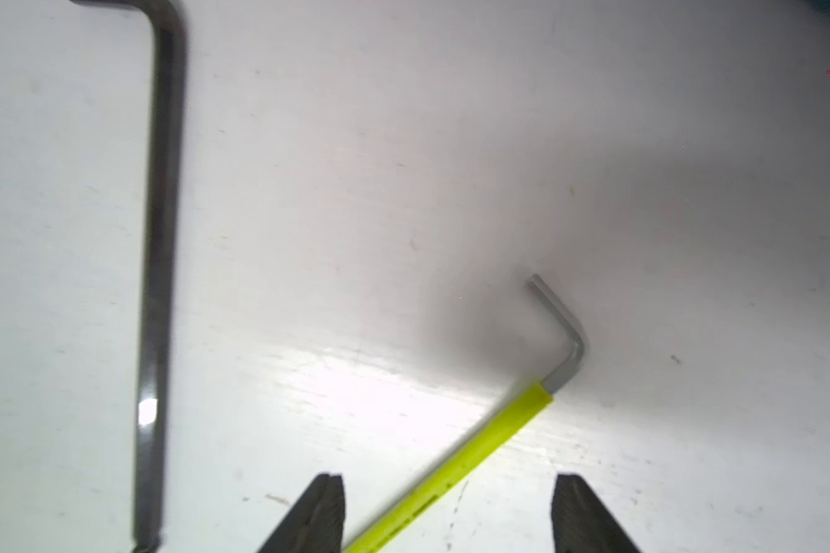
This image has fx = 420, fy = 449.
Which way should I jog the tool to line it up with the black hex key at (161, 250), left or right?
left

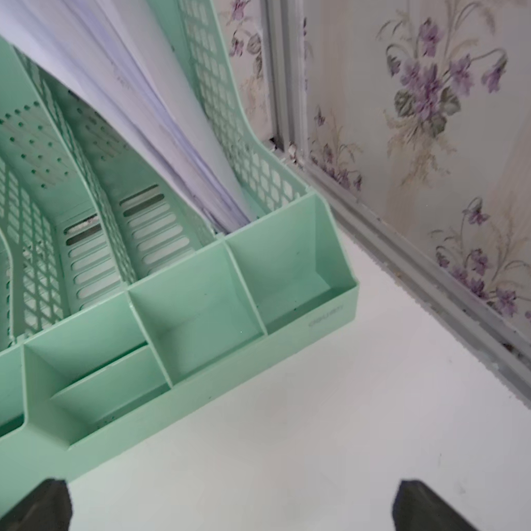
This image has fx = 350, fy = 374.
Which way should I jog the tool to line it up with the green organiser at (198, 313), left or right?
left

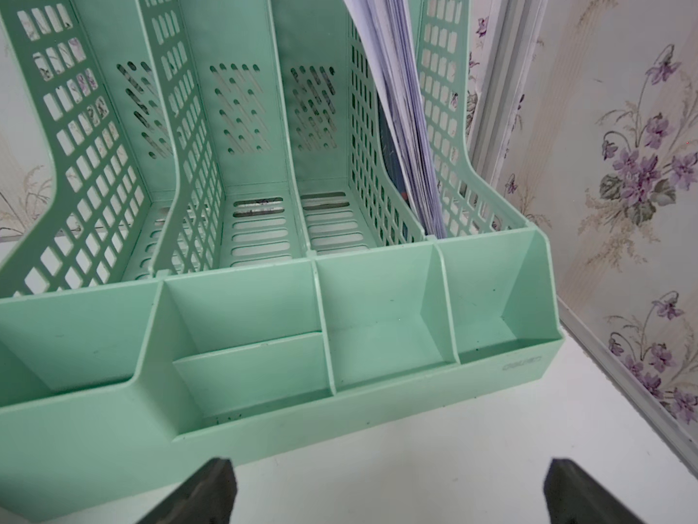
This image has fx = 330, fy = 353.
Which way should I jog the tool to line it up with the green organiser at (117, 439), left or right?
left

